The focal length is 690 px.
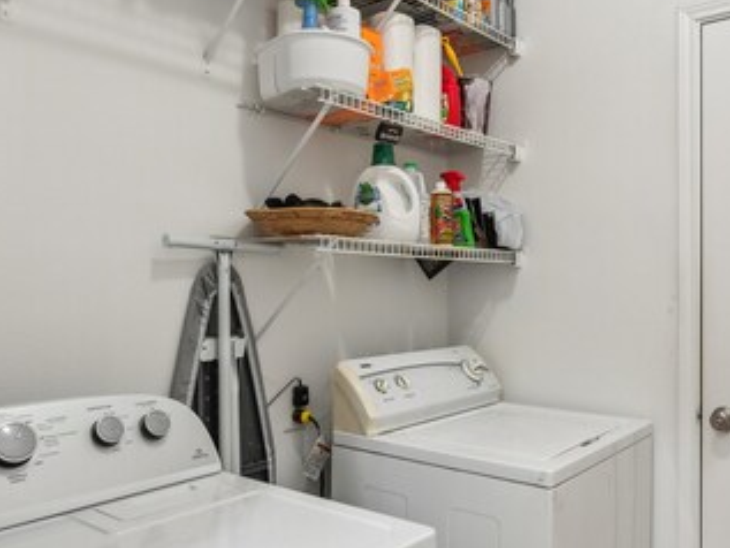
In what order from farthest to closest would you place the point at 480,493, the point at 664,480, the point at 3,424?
the point at 664,480 > the point at 480,493 > the point at 3,424

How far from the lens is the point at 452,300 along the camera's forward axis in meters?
2.58

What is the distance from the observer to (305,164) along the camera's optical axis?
207 cm

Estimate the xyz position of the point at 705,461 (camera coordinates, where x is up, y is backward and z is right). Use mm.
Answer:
(-559, -1963, 1019)

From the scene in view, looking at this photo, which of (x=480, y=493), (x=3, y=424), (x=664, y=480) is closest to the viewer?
(x=3, y=424)

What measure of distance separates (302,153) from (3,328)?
3.07ft

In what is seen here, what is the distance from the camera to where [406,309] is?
2.41m

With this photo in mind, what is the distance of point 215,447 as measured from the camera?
5.39 ft

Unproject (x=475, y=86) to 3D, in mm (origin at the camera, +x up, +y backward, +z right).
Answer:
(646, -2333, 387)

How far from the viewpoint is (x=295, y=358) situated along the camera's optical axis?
2036mm

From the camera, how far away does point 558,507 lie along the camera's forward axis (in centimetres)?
154

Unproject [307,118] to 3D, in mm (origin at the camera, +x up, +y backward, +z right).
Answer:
(455, -2033, -160)

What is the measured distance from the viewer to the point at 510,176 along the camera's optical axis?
7.93 feet

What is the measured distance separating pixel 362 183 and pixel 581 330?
886mm

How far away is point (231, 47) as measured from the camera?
1.86 m

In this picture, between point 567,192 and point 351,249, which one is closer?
point 351,249

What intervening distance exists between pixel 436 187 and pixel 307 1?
0.79 m

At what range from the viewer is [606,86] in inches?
85.5

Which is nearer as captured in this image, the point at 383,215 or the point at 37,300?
the point at 37,300

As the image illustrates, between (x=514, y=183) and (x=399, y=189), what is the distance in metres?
0.61

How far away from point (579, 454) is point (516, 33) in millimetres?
1499

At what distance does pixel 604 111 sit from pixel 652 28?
0.29 metres

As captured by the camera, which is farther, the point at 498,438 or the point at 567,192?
the point at 567,192
